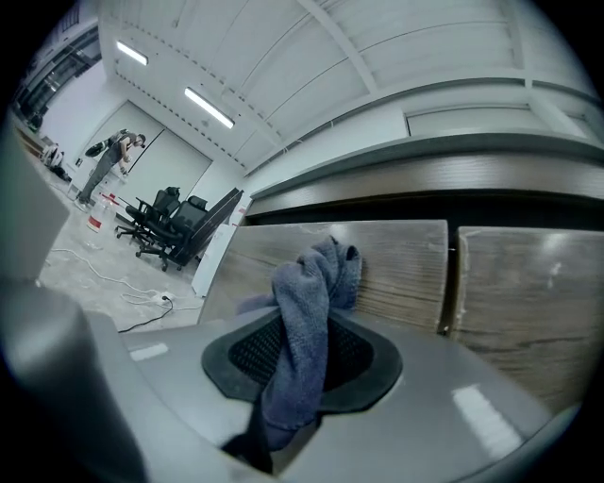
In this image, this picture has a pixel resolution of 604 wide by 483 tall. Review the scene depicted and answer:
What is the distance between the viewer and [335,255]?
0.109 m

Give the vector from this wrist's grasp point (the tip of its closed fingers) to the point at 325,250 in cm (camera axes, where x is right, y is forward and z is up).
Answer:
(2.1, 0.4, 4.3)

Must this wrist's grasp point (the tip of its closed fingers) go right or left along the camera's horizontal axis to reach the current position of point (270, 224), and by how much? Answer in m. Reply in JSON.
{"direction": "left", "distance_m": 0.058}

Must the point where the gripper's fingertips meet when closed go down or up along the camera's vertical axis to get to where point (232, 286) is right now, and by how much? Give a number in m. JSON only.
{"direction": "down", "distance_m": 0.029}

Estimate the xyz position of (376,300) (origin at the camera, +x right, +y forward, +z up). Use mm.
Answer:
(47, 86, -43)

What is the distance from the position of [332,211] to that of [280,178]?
190.6cm

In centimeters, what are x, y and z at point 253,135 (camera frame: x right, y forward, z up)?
(-107.3, 236.0, 205.1)

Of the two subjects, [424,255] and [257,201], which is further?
[257,201]

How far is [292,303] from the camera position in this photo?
0.090m

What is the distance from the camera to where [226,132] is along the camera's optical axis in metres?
2.416

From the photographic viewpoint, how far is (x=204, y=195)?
2.920m

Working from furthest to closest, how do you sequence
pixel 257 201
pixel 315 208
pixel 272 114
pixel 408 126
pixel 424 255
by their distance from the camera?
1. pixel 272 114
2. pixel 408 126
3. pixel 257 201
4. pixel 315 208
5. pixel 424 255

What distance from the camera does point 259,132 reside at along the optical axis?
2.259 meters

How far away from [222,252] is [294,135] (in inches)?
81.58

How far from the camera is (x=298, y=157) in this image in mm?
1840

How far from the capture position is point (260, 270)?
0.187 metres

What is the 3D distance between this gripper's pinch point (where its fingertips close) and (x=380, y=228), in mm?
90

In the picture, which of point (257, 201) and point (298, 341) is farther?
point (257, 201)

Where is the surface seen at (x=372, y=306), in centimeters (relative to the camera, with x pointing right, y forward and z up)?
(4.4, 8.6, -4.6)

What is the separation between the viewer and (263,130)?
2062 millimetres

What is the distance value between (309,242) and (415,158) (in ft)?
0.454

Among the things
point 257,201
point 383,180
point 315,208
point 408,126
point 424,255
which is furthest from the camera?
point 408,126

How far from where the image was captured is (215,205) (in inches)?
86.00

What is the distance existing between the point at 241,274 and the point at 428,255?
0.783 ft

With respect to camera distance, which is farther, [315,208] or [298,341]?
[315,208]

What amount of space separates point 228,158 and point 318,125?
107.31 inches

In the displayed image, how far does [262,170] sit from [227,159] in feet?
4.456
